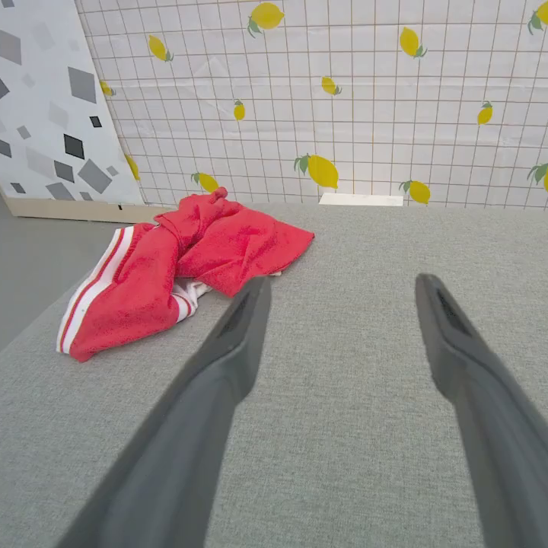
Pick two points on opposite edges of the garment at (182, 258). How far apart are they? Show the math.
True span ≈ 19.1 cm
Opposite edges: (62, 318), (269, 216)
Apparent span = √((269 − 62)² + (318 − 216)²) = 231 px
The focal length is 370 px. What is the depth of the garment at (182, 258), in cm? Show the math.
Depth = focal length × true span ÷ apparent span = 370 × 19.1 ÷ 231 = 30.6 cm
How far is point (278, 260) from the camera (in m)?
0.343
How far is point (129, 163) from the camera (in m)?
1.067
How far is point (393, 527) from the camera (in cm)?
18.4
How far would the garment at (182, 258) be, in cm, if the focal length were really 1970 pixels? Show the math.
Depth = focal length × true span ÷ apparent span = 1970 × 19.1 ÷ 231 = 162.9 cm
